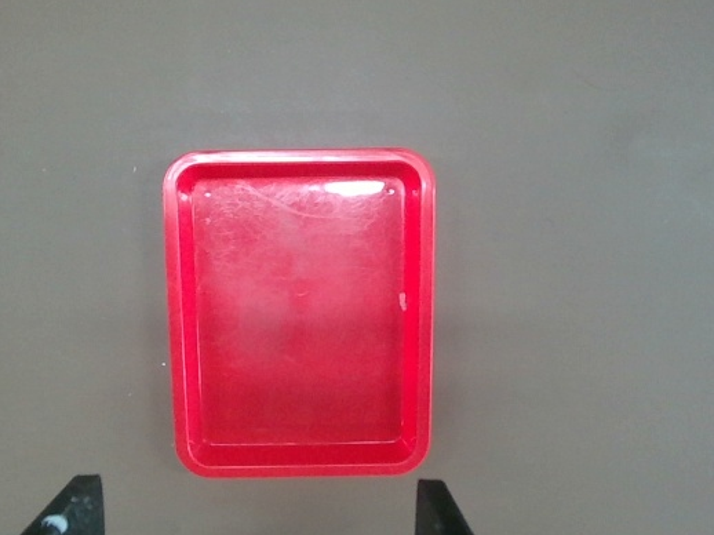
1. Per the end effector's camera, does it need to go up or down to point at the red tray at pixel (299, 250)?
up
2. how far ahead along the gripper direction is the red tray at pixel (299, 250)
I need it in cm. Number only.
40.0
